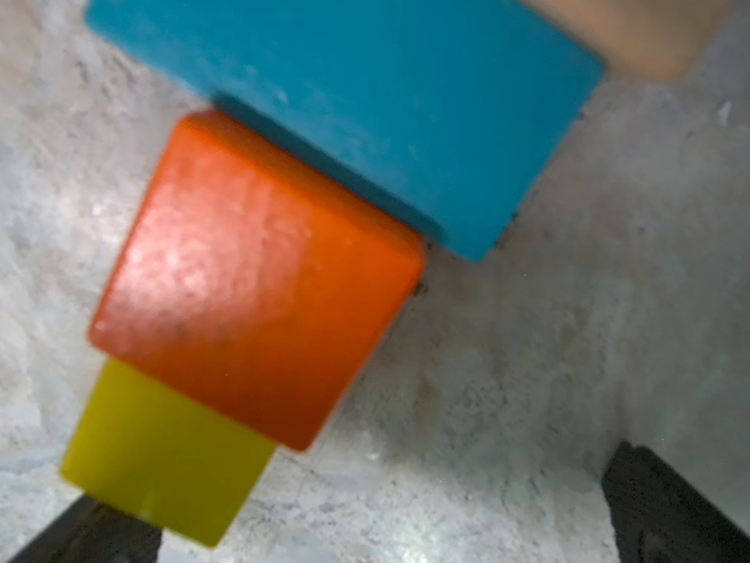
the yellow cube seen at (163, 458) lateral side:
left
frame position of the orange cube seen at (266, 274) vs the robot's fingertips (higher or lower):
higher
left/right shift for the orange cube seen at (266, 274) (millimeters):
left 14
